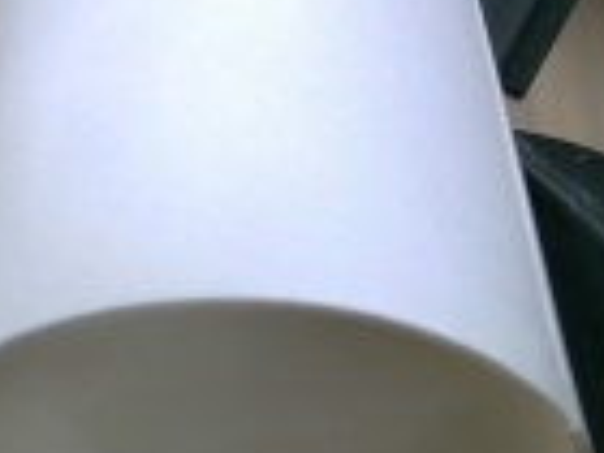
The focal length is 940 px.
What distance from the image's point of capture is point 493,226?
0.242ft

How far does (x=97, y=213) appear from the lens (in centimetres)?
6.3

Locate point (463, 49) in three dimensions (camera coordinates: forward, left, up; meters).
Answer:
(0.085, -0.014, 0.016)

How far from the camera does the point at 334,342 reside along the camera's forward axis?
6.3cm

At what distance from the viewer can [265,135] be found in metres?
0.07

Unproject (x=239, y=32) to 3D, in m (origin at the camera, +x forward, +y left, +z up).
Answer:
(0.072, 0.005, 0.015)

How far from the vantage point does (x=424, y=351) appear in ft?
0.21

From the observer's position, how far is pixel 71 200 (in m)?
0.07

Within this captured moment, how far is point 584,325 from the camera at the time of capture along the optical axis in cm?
8.6

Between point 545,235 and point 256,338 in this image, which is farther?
point 545,235

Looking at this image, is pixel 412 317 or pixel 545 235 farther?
pixel 545 235

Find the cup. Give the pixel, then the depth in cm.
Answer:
(235, 248), 6.1 cm

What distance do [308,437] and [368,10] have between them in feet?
0.11

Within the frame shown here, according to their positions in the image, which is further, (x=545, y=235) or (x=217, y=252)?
(x=545, y=235)

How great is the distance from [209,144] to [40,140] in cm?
1.4

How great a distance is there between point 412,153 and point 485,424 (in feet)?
0.07

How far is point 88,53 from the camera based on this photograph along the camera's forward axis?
2.87 inches
